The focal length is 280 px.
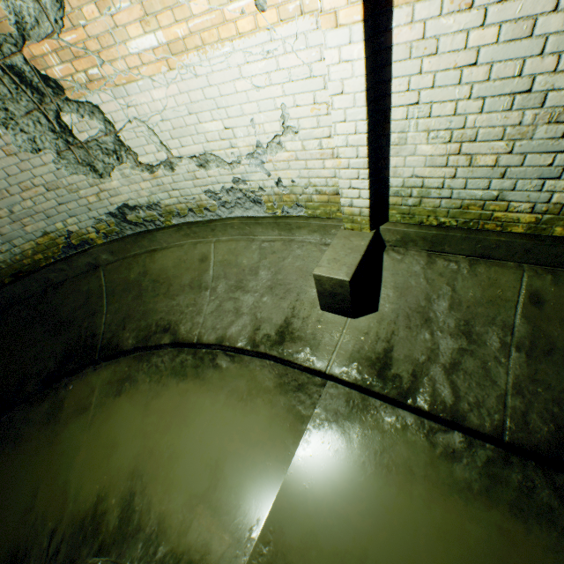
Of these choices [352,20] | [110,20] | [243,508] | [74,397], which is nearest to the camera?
[352,20]

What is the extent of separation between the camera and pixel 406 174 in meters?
2.41

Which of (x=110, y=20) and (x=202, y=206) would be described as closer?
(x=110, y=20)

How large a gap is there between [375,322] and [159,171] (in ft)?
9.72

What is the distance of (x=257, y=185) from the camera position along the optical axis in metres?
3.17

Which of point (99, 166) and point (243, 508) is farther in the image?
point (99, 166)

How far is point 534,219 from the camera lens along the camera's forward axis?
218 cm

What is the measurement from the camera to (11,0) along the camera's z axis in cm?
231

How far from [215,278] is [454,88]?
2.88 metres

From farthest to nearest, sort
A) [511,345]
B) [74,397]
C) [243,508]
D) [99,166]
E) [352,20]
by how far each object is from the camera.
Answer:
[99,166]
[74,397]
[511,345]
[243,508]
[352,20]

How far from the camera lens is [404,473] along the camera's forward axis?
194cm

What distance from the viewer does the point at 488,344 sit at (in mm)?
2232

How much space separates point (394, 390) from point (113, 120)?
377 cm

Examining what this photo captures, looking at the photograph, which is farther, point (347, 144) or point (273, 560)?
point (347, 144)

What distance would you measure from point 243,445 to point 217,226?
251cm

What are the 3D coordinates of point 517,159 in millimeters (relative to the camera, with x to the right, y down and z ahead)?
(1649, -860, 1973)

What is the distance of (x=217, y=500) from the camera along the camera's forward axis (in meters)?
2.08

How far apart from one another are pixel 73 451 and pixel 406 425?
2.96 meters

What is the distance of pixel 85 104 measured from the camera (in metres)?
2.87

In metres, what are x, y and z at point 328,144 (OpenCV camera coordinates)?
(0.42, -1.24, 2.54)

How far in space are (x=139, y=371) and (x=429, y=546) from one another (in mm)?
2895

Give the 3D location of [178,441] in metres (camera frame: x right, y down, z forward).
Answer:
(-0.90, 1.39, 2.46)

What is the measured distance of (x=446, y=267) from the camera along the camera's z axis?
2.56m
